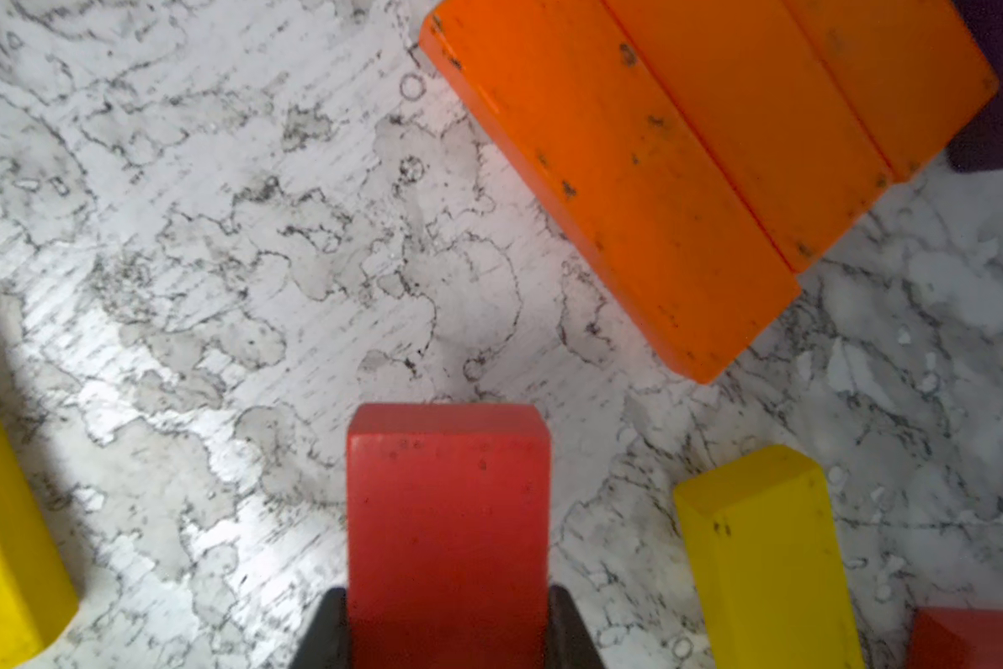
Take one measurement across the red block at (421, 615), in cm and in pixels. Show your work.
Real size ≈ 2.9 cm
Edge pixels: (348, 615), (546, 615)
Apparent size = 546 − 348 = 198 px
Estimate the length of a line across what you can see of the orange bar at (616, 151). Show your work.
Real size ≈ 3.1 cm
Edge pixels: (543, 205), (675, 108)
Apparent size = √((675 − 543)² + (205 − 108)²) = 164 px
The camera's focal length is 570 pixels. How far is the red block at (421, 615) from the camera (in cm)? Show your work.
Depth = focal length × real size / apparent size = 570 × 2.9 / 198 = 8.3 cm
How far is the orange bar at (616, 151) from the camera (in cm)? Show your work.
Depth = focal length × real size / apparent size = 570 × 3.1 / 164 = 10.8 cm
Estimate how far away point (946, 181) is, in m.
0.14
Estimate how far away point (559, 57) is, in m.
0.11
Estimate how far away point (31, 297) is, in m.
0.11
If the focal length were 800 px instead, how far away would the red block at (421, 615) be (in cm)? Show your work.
Depth = focal length × real size / apparent size = 800 × 2.9 / 198 = 11.7 cm
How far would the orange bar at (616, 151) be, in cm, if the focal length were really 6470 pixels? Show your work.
Depth = focal length × real size / apparent size = 6470 × 3.1 / 164 = 122.3 cm
